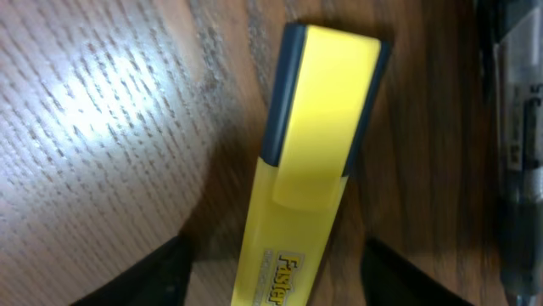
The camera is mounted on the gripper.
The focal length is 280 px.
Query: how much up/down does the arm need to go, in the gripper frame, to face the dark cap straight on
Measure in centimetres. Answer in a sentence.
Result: In the gripper's frame, the dark cap sits relative to its pointing line, up or down, at 0.9 centimetres up.
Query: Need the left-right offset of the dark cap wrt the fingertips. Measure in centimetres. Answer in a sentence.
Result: To be in line with the dark cap, the fingertips should slide 7.9 centimetres right.
